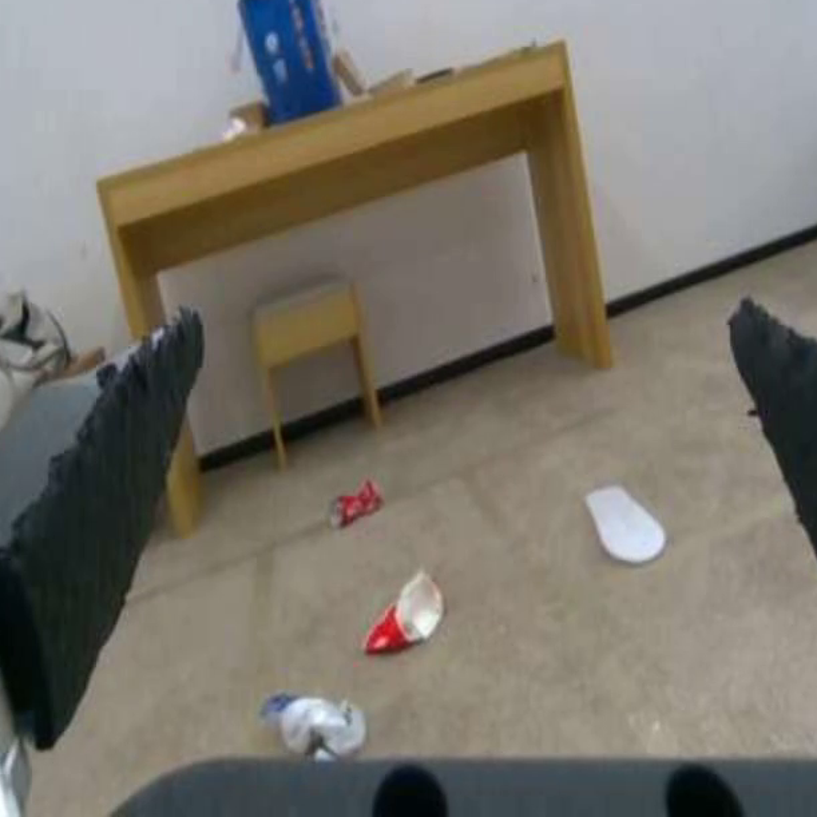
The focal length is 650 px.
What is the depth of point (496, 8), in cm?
234.8
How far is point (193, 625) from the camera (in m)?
1.421
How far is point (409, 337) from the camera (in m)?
2.416
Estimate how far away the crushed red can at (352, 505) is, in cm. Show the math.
Actual size ≈ 13.9 cm
Edge pixels: (329, 520), (379, 490)
Size in pixels = √((379 − 329)² + (520 − 490)²) = 58 px
Depth = focal length × actual size ÷ size in pixels = 650 × 13.9 ÷ 58 = 155.8 cm
